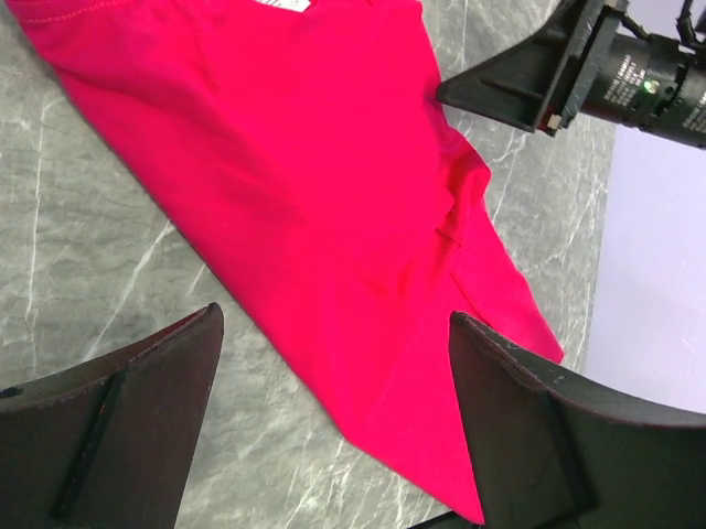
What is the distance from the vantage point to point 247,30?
0.238 meters

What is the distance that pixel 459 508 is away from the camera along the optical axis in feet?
1.497

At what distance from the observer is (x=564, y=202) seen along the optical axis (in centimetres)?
63.0

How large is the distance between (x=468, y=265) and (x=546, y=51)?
207 millimetres

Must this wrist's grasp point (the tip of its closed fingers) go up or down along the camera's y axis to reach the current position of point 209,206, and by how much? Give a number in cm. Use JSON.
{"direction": "up", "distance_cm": 5.1}

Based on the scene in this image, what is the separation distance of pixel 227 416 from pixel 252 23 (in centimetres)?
22.8

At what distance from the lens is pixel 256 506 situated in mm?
282

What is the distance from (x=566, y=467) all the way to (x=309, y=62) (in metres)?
0.262

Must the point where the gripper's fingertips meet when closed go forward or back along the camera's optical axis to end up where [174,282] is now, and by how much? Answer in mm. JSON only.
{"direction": "forward", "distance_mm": 84}

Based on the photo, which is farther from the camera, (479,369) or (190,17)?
(190,17)

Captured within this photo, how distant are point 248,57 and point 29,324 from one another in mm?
174

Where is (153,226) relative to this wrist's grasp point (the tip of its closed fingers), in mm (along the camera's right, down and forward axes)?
(-97, -39, 74)

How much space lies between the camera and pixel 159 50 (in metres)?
0.200

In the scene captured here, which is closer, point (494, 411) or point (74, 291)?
point (494, 411)

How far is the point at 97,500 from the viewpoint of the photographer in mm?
79

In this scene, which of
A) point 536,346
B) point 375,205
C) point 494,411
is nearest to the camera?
point 494,411

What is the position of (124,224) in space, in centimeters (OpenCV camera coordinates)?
(-11.3, -2.1, 21.3)

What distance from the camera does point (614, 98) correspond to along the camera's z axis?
0.992 feet

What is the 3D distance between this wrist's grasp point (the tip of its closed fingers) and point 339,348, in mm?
171

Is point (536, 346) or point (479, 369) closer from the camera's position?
point (479, 369)

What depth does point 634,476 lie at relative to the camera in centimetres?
5.3

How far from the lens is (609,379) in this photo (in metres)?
0.748

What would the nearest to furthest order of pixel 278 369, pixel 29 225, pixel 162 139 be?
1. pixel 29 225
2. pixel 162 139
3. pixel 278 369

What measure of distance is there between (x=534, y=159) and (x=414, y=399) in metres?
0.348

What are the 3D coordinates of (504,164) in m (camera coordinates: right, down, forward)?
(0.175, -0.117, 0.491)

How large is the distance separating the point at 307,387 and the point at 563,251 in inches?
19.45

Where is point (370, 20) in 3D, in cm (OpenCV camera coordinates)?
(1.3, -17.3, 30.0)
